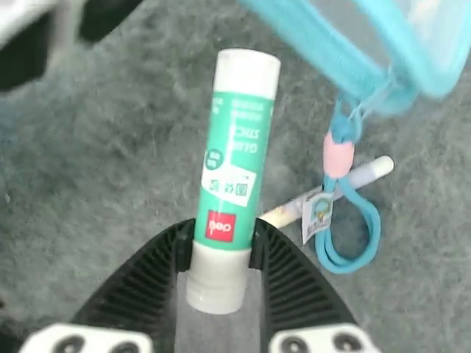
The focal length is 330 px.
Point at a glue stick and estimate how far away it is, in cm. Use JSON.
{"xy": [235, 170], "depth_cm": 11.2}
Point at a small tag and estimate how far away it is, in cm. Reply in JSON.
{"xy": [317, 212], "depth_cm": 21.9}
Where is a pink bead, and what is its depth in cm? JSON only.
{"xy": [340, 157], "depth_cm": 18.9}
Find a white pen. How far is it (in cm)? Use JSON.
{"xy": [360, 176], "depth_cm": 21.7}
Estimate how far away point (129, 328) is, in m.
0.08
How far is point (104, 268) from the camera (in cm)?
22.2
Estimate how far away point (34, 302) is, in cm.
22.3
